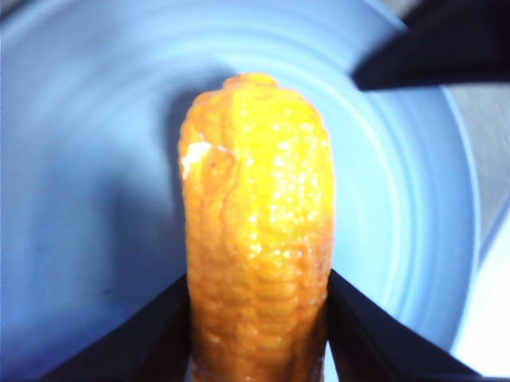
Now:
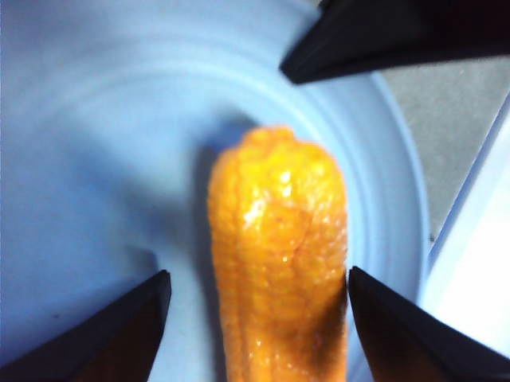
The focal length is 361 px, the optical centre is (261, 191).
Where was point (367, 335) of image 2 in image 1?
on the gripper
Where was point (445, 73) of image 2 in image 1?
[482, 107]
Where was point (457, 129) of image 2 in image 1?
[491, 163]
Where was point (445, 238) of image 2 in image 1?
[476, 274]
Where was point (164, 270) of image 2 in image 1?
on the gripper
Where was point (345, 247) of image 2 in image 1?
moved
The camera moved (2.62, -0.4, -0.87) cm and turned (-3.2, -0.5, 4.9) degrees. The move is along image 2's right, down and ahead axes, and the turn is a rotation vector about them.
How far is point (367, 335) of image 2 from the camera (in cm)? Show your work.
Same point in image 1: it moves with the camera, so can't triangulate
Depth by eye ≈ 10.4 cm
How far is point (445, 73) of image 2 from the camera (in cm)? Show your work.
Same point in image 1: (482, 107)
Lens distortion: small
Corrected for the turn = (482, 107) rotated by (3.2, 0.5, -4.9) degrees = (481, 66)
Disparity in x = 481 − 445 = 36 px
Pixels from centre = 481 − 261 = 220 px
Depth = (focal length × move right − pixels from centre × move ahead) / disparity = (361 × 2.62 − 220 × (-0.87)) / 36 = (945.82 − (-191.4)) / 36 = 1137.22 / 36 = 31.6 cm
